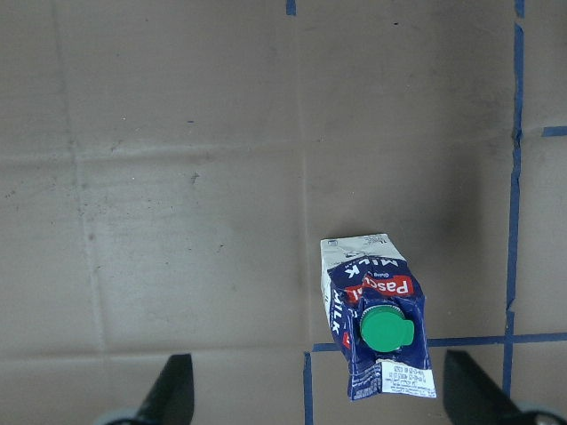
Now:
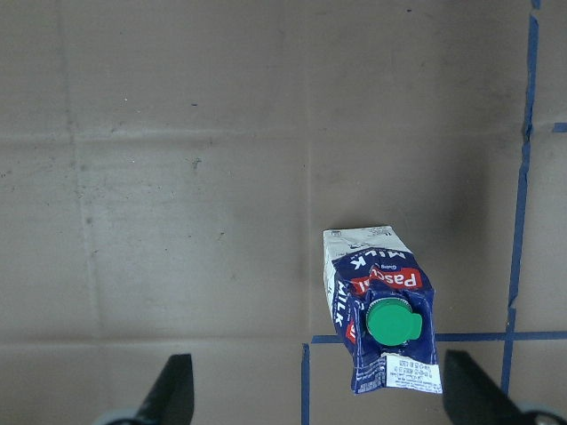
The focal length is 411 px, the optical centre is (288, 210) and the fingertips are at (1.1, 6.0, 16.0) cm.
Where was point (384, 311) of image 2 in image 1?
[376, 318]
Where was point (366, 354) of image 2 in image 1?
[361, 361]
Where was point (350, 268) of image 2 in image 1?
[344, 276]
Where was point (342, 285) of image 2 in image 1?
[337, 294]
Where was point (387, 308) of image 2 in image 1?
[380, 315]
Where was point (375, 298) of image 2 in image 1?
[368, 306]
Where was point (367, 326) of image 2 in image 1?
[361, 334]
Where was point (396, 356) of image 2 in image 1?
[391, 363]
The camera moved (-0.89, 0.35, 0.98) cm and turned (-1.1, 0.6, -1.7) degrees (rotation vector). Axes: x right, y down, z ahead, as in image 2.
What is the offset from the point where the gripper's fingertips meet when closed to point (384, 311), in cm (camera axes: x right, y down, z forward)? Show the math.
Match in image 1: (376, 318)
Lens distortion: small
With the camera's turn undone = (376, 318) rotated by (1.1, -0.6, 1.7) degrees = (368, 312)
Parallax in x = 368 - 384 = -16 px
Pixels from centre = 368 - 288 = 80 px
Depth = (focal length × move right - pixels from centre × move ahead) / parallax = (411 × (-0.89) - 80 × 0.98) / (-16) = (-365.79 - 78.4) / (-16) = -444.19 / (-16) = 27.8 cm
Right of the camera = (x - centre x) × depth / focal length = (384 - 288) × 27.8 / 411 = 6.5 cm
Down from the camera = (y - centre y) × depth / focal length = (311 - 210) × 27.8 / 411 = 6.8 cm
Offset = (right, down, depth) - fingertips = (6.5, 6.8, 27.8) - (1.1, 6.0, 16.0) = (5.4, 0.8, 11.8) cm
Between the fingers? no
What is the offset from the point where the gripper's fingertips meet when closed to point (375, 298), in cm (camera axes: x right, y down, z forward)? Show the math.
Match in image 1: (368, 306)
Lens distortion: small
With the camera's turn undone = (368, 306) rotated by (1.1, -0.6, 1.7) degrees = (360, 300)
Parallax in x = 360 - 375 = -15 px
Pixels from centre = 360 - 288 = 72 px
Depth = (focal length × move right - pixels from centre × move ahead) / parallax = (411 × (-0.89) - 72 × 0.98) / (-15) = (-365.79 - 70.56) / (-15) = -436.35 / (-15) = 29.1 cm
Right of the camera = (x - centre x) × depth / focal length = (375 - 288) × 29.1 / 411 = 6.2 cm
Down from the camera = (y - centre y) × depth / focal length = (298 - 210) × 29.1 / 411 = 6.2 cm
Offset = (right, down, depth) - fingertips = (6.2, 6.2, 29.1) - (1.1, 6.0, 16.0) = (5.1, 0.2, 13.1) cm
Between the fingers? no
